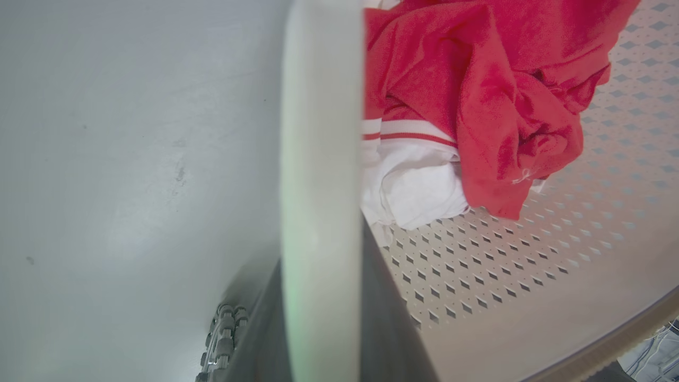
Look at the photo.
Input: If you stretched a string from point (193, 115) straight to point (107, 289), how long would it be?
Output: approx. 30.6 centimetres
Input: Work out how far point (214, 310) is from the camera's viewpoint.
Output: approx. 43.2 centimetres
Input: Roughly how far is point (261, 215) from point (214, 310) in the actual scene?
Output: approx. 20.0 centimetres
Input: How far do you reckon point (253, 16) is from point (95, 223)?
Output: approx. 33.7 centimetres
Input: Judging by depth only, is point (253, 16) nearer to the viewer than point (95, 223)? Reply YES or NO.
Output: YES
